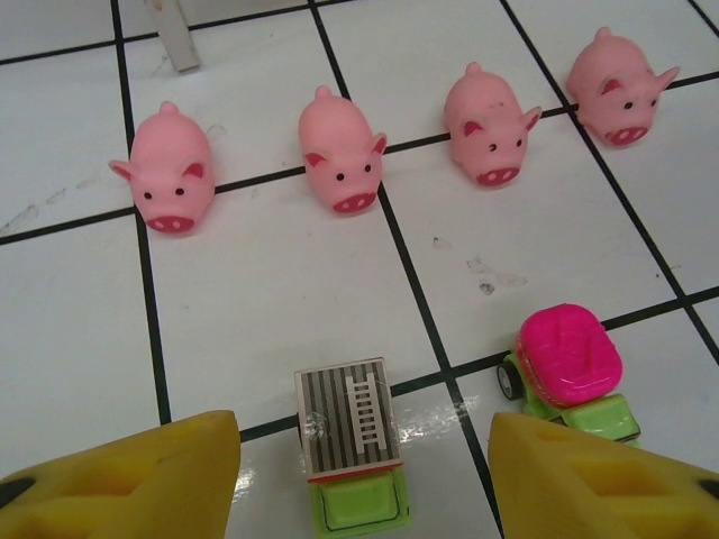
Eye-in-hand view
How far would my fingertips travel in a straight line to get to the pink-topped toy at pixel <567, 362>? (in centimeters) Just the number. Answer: 7.0
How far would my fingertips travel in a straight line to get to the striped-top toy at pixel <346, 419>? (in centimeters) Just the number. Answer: 2.6
